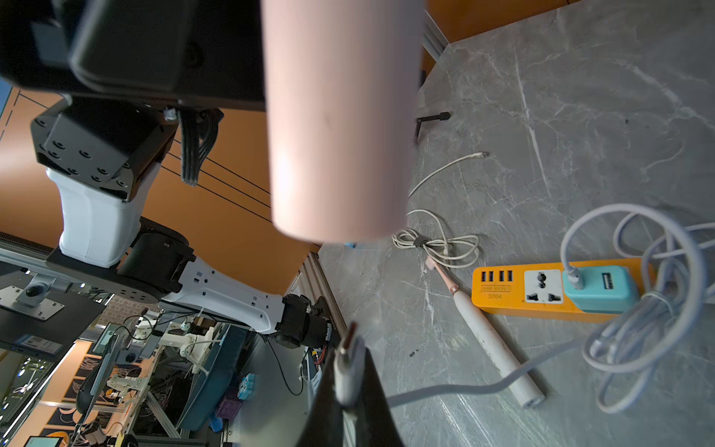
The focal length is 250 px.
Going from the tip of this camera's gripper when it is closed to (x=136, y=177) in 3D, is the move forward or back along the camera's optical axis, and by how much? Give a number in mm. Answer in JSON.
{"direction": "forward", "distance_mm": 97}

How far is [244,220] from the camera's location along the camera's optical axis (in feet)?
2.474

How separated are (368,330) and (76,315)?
77.5cm

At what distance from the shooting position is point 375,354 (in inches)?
17.73

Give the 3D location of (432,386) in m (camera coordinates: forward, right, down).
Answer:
(0.348, 0.115, 0.218)

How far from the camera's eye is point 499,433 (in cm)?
27.1

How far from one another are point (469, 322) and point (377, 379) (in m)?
0.302

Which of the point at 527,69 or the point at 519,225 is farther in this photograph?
the point at 527,69

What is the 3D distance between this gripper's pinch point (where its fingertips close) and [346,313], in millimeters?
496

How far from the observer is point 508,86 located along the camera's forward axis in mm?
474

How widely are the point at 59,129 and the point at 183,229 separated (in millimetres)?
614

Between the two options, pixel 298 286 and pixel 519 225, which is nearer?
pixel 519 225

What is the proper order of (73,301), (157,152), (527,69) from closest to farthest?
(157,152) < (527,69) < (73,301)

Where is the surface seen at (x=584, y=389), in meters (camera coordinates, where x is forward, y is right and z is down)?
(0.237, 0.222, 0.151)

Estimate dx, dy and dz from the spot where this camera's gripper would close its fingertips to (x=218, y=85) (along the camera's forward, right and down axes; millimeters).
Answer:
(-13, -44, -91)

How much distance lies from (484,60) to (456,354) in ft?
1.893

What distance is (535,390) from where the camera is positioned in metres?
0.253

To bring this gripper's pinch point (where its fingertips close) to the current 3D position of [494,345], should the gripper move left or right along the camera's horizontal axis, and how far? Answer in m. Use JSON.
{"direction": "right", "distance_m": 0.170}

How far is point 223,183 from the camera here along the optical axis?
70.2 centimetres

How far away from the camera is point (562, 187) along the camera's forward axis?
326 mm

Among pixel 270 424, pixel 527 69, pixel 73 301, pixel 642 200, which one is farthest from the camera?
pixel 73 301

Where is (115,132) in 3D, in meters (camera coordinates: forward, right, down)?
(0.167, -0.156, -0.053)

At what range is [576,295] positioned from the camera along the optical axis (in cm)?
21.7

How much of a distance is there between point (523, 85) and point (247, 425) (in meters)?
1.010

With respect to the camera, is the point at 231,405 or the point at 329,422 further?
the point at 231,405

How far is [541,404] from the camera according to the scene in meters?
0.256

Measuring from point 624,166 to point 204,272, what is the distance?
0.580 meters
